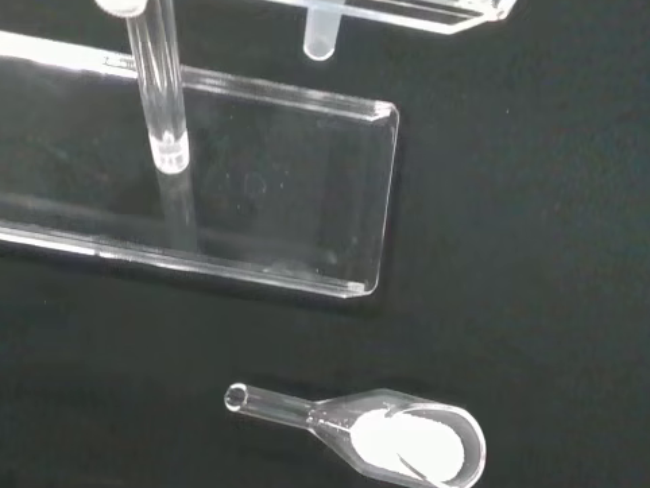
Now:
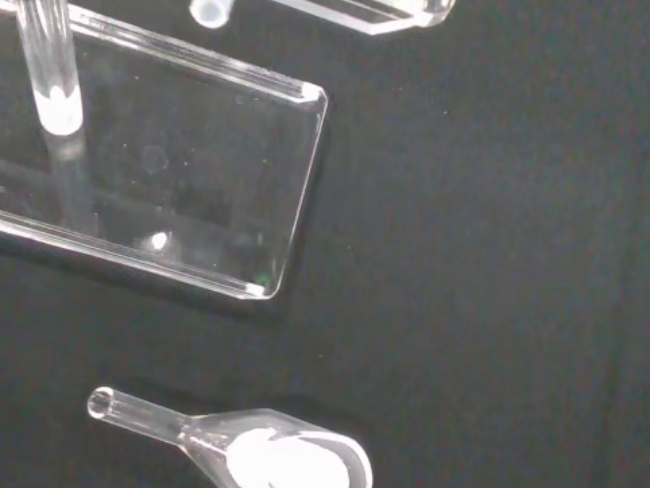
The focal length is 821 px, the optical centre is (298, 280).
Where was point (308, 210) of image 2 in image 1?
[393, 213]
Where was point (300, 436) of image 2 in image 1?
[415, 410]
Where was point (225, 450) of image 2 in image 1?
[350, 429]
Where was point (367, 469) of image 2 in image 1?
[479, 434]
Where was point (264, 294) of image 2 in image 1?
[365, 290]
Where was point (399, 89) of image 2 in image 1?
[462, 96]
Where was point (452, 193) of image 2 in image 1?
[523, 182]
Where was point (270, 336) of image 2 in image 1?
[374, 327]
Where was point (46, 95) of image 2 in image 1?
[159, 139]
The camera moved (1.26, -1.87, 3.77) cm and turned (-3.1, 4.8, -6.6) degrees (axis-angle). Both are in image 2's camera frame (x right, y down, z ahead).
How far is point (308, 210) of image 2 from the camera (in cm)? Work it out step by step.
In image 1: (393, 213)
Lens distortion: small
Without the rotation = (393, 213) rotated by (3.1, -4.8, 6.6) degrees = (334, 176)
Disparity in y = 176 − 210 = -34 px
Pixels from centre = 176 − 280 = -104 px
Depth = (focal length × move down − pixels from centre × move ahead) / disparity = (821 × (-1.87) − (-104) × 3.77) / (-34) = (-1535.27 − (-392.08)) / (-34) = -1143.19 / (-34) = 33.6 cm
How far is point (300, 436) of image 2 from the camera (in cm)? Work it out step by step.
In image 1: (415, 410)
Lens distortion: small
Without the rotation = (415, 410) rotated by (3.1, -4.8, 6.6) degrees = (332, 373)
Disparity in y = 373 − 436 = -63 px
Pixels from centre = 373 − 280 = 93 px
Depth = (focal length × move down − pixels from centre × move ahead) / disparity = (821 × (-1.87) − 93 × 3.77) / (-63) = (-1535.27 − 350.61) / (-63) = -1885.88 / (-63) = 29.9 cm
